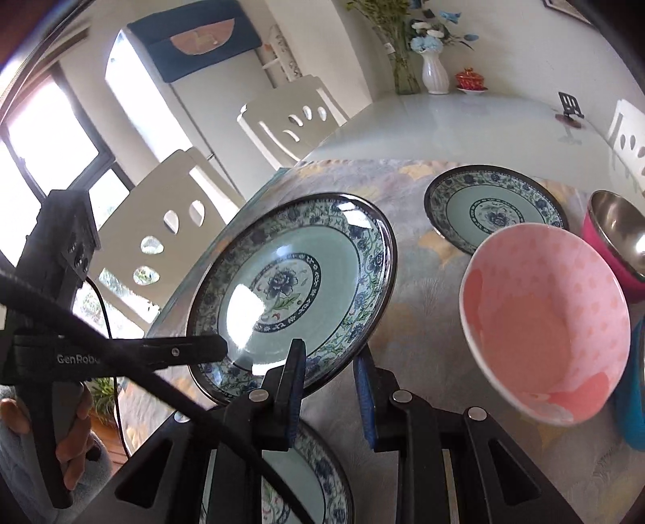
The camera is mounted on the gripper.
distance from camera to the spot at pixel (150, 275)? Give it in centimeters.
about 41.8 centimeters
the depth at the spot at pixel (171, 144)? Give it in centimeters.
about 81.9 centimeters
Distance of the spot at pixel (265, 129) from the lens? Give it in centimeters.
about 51.9 centimeters
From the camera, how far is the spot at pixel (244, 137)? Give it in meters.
about 0.866 meters
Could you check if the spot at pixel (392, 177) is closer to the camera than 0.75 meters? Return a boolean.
true
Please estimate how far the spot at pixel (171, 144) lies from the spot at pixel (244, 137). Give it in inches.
about 13.5 inches
